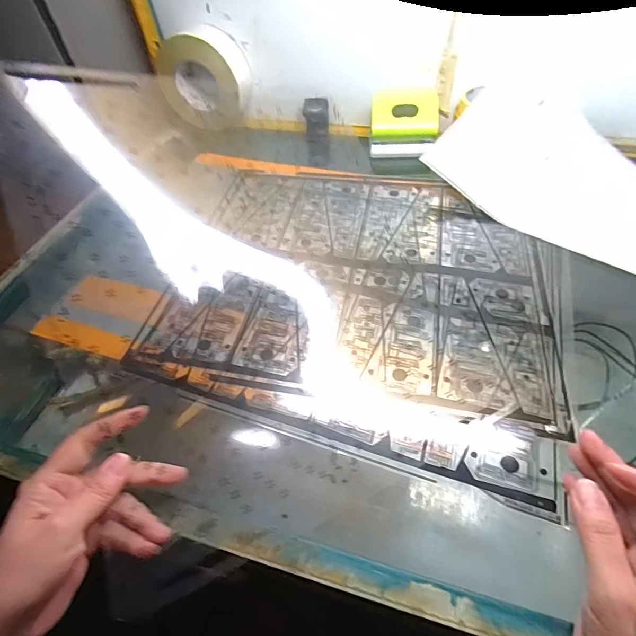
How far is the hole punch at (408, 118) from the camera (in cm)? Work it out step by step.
Opposite edges: (405, 87), (405, 158)
Physical size ≈ 10.7 cm
Size in pixels = 158 - 87 = 71 px
Focal length ≈ 380 px
Distance from the camera = focal length × physical size / size in pixels = 380 × 10.7 / 71 = 57.3 cm
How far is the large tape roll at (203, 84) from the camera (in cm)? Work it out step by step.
Opposite edges: (204, 25), (205, 130)
Physical size ≈ 17.7 cm
Size in pixels = √((205 - 204)² + (130 - 25)²) = 105 px
Distance from the camera = focal length × physical size / size in pixels = 380 × 17.7 / 105 = 64.1 cm
